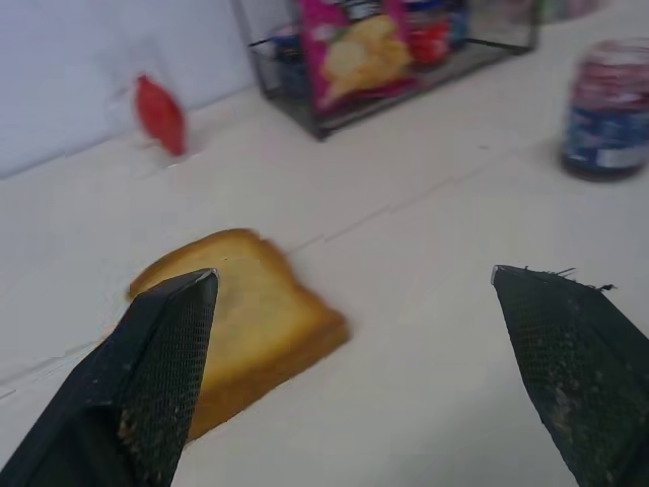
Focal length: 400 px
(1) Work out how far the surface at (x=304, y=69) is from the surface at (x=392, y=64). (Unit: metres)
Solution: 0.104 m
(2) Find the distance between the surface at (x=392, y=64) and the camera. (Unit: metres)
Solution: 0.456 m
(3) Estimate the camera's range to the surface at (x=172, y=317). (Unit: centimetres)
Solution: 7.4 cm
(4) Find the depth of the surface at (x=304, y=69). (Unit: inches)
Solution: 16.9 in
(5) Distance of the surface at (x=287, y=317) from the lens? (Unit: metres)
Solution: 0.233 m
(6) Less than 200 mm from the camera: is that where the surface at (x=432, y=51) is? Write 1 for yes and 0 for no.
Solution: 0
